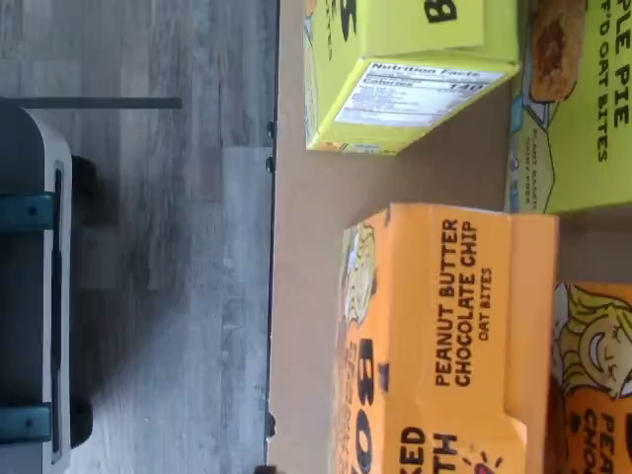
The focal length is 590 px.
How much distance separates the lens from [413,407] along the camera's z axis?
0.557ft

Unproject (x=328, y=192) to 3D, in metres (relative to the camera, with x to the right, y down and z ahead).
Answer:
(0.002, -0.030, 0.319)

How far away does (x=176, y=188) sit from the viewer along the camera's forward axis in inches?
40.39

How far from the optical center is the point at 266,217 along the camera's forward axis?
3.404 ft

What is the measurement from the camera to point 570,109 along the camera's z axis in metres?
0.26

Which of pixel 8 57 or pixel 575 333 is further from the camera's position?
pixel 8 57

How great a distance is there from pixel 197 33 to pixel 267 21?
0.405ft

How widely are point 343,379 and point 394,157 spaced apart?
0.13 m

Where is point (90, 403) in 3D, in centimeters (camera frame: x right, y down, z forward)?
(-37.1, 24.6, 94.9)

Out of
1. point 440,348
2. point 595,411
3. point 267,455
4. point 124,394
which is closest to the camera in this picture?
point 440,348

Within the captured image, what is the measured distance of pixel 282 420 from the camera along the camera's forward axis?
12.32 inches

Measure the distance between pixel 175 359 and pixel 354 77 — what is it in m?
0.90

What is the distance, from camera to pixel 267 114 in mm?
1044

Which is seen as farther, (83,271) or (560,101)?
(83,271)

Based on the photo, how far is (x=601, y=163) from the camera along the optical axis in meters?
0.24

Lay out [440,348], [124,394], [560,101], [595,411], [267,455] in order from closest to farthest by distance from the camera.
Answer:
[440,348]
[595,411]
[560,101]
[267,455]
[124,394]

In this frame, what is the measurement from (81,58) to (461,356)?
1028 millimetres

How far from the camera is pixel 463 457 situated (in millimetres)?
169

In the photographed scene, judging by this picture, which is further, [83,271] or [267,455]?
[83,271]

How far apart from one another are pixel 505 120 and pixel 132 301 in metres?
0.82

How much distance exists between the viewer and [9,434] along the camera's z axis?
0.66m

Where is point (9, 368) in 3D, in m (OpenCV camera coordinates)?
(-0.357, 0.137, 0.680)

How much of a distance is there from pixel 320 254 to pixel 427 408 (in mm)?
157
